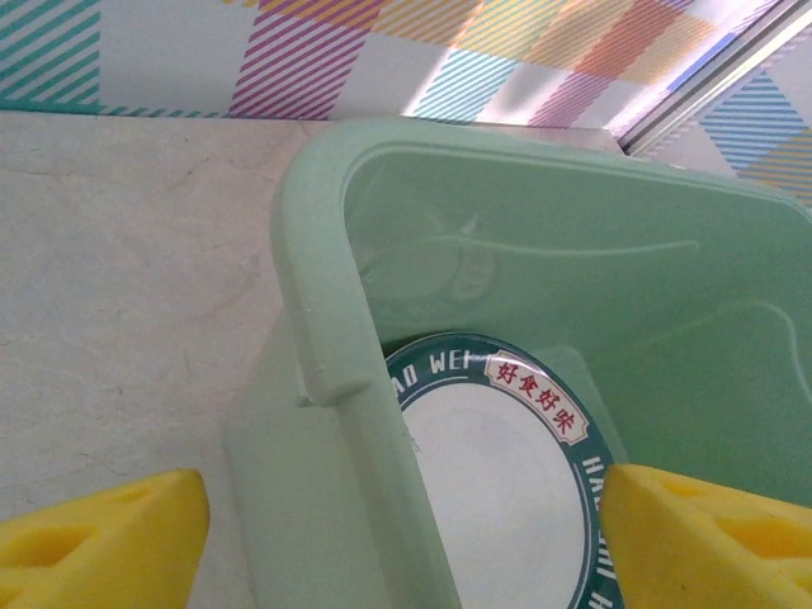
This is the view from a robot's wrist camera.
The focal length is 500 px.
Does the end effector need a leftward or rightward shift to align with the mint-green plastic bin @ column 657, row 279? Horizontally, the mint-green plastic bin is offset from the gripper to the right.
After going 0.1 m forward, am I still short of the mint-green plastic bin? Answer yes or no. yes
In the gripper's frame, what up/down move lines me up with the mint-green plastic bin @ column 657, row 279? The gripper's vertical error to the mint-green plastic bin @ column 657, row 279, expressed in its own frame, is 0.058 m down.
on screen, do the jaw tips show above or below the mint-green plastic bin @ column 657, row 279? The jaw tips appear below the mint-green plastic bin @ column 657, row 279 in the picture.
